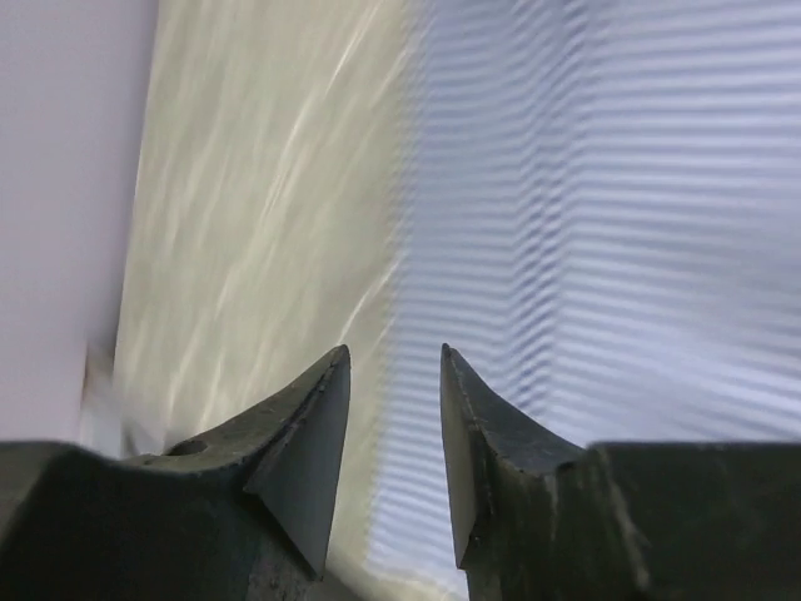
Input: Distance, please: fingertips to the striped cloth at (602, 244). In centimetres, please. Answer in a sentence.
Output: The separation between the fingertips and the striped cloth at (602, 244) measures 17.3 cm.
